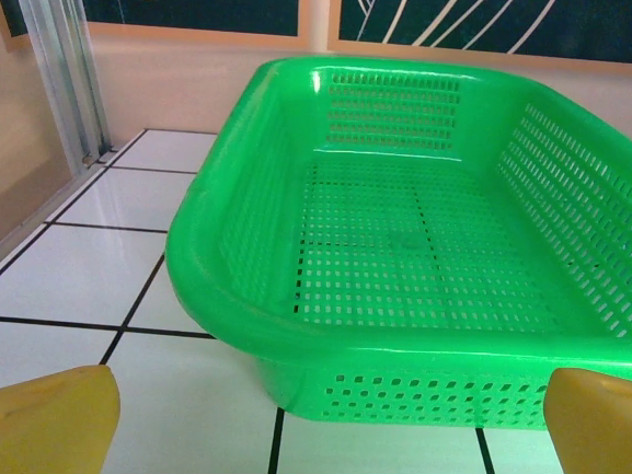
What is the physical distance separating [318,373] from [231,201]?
0.308 feet

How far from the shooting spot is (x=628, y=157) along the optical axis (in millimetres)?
266

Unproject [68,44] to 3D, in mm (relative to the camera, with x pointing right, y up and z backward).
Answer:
(-250, 195, -436)

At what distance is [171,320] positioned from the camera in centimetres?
26.4

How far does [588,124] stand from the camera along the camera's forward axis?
30.9cm

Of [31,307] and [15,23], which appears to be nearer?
[31,307]

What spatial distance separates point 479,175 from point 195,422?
0.343 meters

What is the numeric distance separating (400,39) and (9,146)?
0.385 m

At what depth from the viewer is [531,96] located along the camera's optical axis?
1.268ft

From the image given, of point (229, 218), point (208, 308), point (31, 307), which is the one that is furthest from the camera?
point (31, 307)

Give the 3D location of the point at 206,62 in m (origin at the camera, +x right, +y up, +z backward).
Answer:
(-0.116, 0.185, -0.459)

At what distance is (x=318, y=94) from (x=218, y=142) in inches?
8.52

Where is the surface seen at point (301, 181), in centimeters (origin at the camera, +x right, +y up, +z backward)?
(-1.3, 5.2, -40.4)

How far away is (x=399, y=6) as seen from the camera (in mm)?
416

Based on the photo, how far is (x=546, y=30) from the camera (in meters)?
0.419

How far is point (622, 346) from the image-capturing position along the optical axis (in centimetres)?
13.5

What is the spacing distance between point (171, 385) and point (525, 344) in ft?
0.573

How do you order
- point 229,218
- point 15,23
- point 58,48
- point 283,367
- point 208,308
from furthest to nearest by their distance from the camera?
point 58,48 → point 15,23 → point 229,218 → point 283,367 → point 208,308

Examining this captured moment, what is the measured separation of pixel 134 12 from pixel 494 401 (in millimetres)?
469

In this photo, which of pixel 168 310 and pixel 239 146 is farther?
pixel 168 310

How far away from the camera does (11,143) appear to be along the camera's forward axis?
1.307 ft

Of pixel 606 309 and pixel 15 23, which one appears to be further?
pixel 15 23

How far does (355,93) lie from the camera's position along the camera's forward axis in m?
0.434
